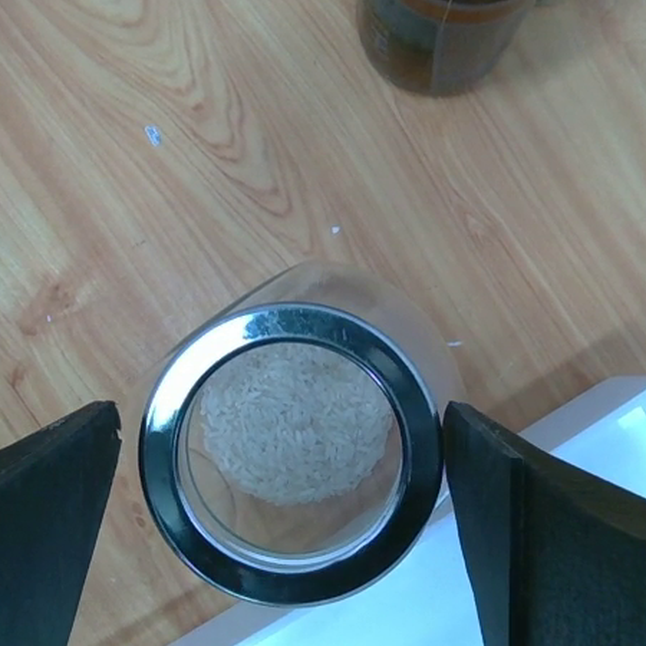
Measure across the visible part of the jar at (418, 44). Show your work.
True size ≈ 5.5 cm
Edges: (362, 44), (508, 44)
Size in pixels = 508 - 362 = 146 px
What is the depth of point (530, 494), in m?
0.094
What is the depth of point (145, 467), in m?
0.130
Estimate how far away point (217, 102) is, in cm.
24.8
